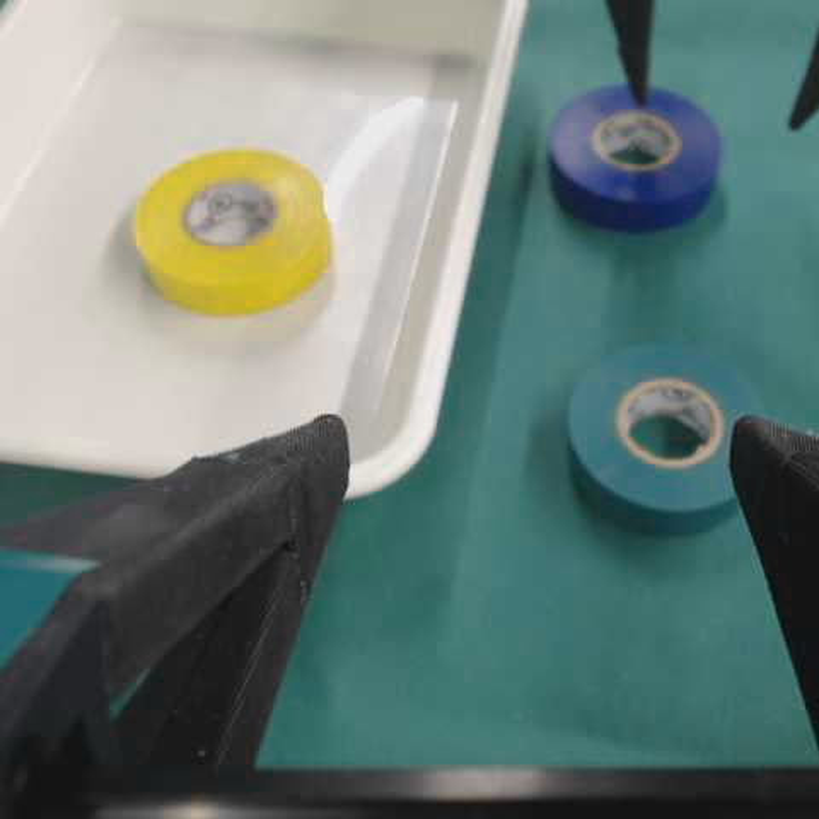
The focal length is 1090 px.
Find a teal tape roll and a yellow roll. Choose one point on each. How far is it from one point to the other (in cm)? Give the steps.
Teal tape roll: at (654, 493), depth ≈ 36.4 cm
Yellow roll: at (232, 239), depth ≈ 42.6 cm
Gap in the image plane ≈ 18.4 cm
Depth gap = 42.6 - 36.4 = 6.2 cm
Straight-line distance = √(gap in the image plane² + depth gap²) = √(18.4² + 6.2²) = 19.4 cm
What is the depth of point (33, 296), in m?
0.42
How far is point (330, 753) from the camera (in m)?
0.33
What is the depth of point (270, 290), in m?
0.42
